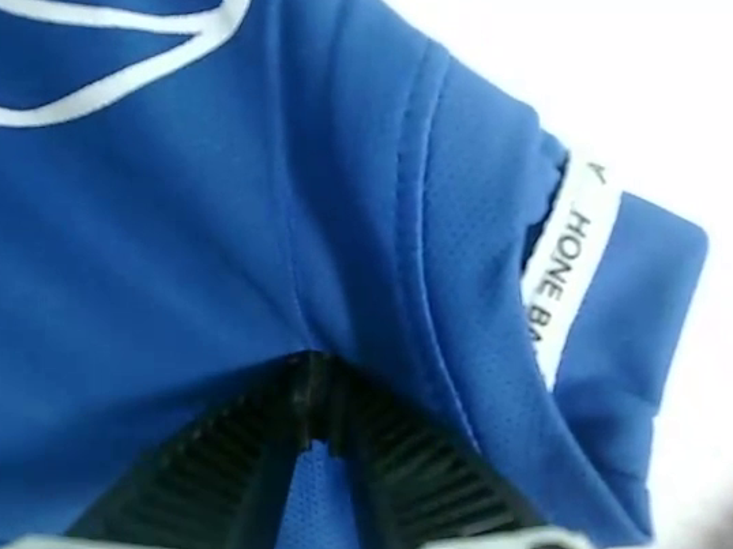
1. Can you estimate how far the spot at pixel (645, 173) is from the white label at (570, 266)?
0.025 m
2. Determine the distance from the spot at pixel (154, 405) to the spot at pixel (695, 473).
0.114 m
3. Can you tell how far the white label at (570, 266) is from the camera?
0.114 m
4. Which is the more faraway one, the spot at pixel (522, 162) or the spot at pixel (695, 473)?
The spot at pixel (695, 473)
5. The spot at pixel (64, 328) and the spot at pixel (681, 79): distance?
0.126 m
6. How far do you reckon the spot at pixel (522, 162) is from the spot at pixel (485, 314)?
0.027 m
7. Tell me if the spot at pixel (485, 314) is beyond 0.05 m from the camera.
Yes
8. I want to know how far the spot at pixel (645, 173) is from the camera.
0.121 m
